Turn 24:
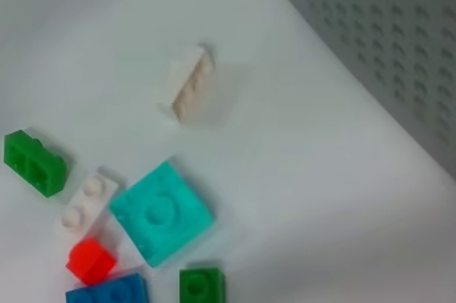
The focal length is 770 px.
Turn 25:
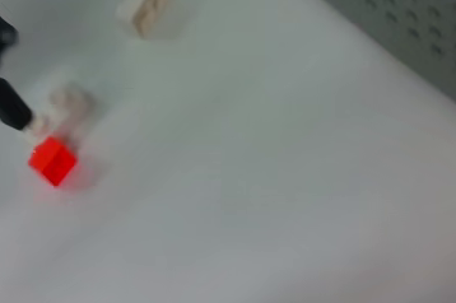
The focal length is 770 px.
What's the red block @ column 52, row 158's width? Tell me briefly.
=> Probably around 18 mm.
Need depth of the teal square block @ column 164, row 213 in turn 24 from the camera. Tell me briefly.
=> Maybe 312 mm.
